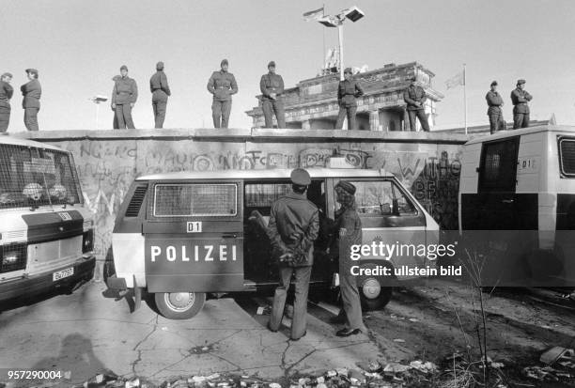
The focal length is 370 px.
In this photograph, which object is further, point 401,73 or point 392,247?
point 401,73

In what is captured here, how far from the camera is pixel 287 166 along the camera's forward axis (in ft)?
31.6

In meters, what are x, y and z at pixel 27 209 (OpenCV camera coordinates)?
(-3.50, 0.22, 5.03)

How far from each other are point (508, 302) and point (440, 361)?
273 centimetres

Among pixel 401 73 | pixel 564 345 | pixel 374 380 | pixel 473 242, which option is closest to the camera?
pixel 374 380

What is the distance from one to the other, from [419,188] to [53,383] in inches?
345

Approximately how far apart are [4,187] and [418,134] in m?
8.81

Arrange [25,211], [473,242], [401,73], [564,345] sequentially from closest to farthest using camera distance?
[564,345] → [25,211] → [473,242] → [401,73]

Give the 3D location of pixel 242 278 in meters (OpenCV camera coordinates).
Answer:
(-0.60, 1.14, 5.04)

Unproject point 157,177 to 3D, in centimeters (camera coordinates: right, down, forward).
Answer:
(-176, -23, 505)

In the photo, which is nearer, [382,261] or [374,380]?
[374,380]

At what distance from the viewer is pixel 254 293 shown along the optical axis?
18.4 ft

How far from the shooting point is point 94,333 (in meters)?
4.80

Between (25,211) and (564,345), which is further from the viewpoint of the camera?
(25,211)

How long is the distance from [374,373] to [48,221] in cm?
459

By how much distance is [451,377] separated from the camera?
3396mm

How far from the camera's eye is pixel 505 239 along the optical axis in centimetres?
639

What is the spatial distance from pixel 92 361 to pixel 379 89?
944 inches

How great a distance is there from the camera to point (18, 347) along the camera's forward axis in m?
4.36

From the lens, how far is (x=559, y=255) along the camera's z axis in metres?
5.64

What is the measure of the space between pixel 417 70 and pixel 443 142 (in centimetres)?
1628

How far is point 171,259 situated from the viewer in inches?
195

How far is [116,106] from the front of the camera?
9.88 meters
